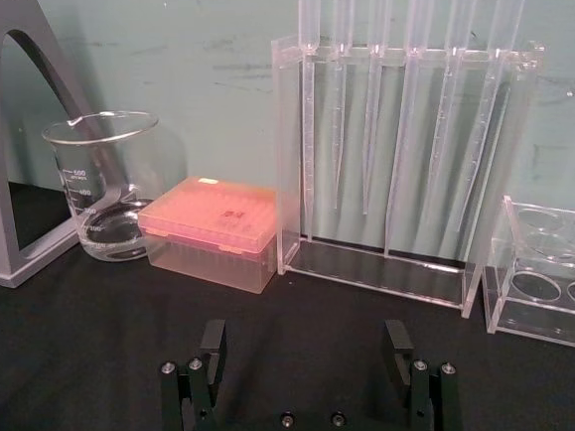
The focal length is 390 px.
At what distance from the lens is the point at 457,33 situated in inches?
10.17

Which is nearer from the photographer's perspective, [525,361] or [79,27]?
[525,361]

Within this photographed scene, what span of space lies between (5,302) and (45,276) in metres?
0.04

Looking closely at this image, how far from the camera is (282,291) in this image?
0.32 meters

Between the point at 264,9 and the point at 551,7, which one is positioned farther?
the point at 264,9

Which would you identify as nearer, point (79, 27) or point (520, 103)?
point (520, 103)

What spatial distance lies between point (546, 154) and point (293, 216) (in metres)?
0.20

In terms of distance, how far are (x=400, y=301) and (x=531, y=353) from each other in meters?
0.09

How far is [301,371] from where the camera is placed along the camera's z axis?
25.2cm

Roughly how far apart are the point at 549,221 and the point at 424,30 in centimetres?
16.5

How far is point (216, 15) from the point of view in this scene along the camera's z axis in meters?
0.32

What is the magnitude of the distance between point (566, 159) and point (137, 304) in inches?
13.45

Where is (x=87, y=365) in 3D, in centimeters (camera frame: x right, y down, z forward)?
(-13.2, 10.0, 25.8)

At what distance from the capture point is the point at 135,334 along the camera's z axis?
282 millimetres

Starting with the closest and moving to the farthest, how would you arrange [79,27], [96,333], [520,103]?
[520,103] < [96,333] < [79,27]

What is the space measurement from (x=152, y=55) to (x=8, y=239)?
0.20 meters

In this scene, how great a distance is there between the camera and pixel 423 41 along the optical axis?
0.26m

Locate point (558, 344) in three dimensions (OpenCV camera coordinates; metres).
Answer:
(0.185, 0.088, 0.266)

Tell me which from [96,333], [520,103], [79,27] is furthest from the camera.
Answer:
[79,27]

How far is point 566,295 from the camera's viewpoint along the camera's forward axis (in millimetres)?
268

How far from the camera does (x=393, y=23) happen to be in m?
0.28

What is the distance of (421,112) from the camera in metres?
0.30

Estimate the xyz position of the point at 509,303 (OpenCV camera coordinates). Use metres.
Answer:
(0.161, 0.064, 0.282)
